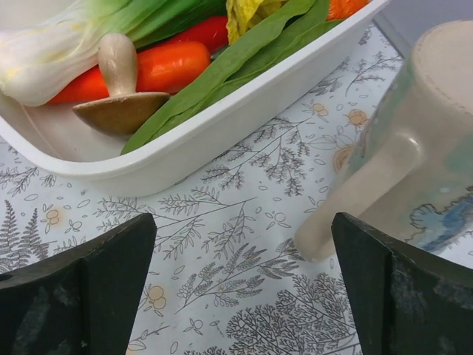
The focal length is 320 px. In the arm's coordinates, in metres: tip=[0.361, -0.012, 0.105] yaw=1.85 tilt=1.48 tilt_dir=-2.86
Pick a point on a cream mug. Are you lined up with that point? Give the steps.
Cream mug: pixel (456, 143)
Going straight down, the gripper lands at: (247, 282)
Offset right in the image ≈ 0.089 m
Offset up in the image ≈ 0.018 m
Image right, in the arm's axes = (cos(yaw), sin(yaw)) = (cos(1.85), sin(1.85)) = (-0.276, 0.961)
Image up, in the arm's axes = (-sin(yaw), cos(yaw)) = (-0.961, -0.276)
Move = offset right * image right + offset up * image up = 0.089 * (-0.276, 0.961) + 0.018 * (-0.961, -0.276) = (-0.042, 0.081) m
New position = tip + move = (0.361, -0.012) + (-0.042, 0.081) = (0.319, 0.069) m
Distance to move = sqrt((-0.042)^2 + 0.081^2) = 0.091 m
Lined up (within 0.02 m)? 0.091 >= 0.02, so no
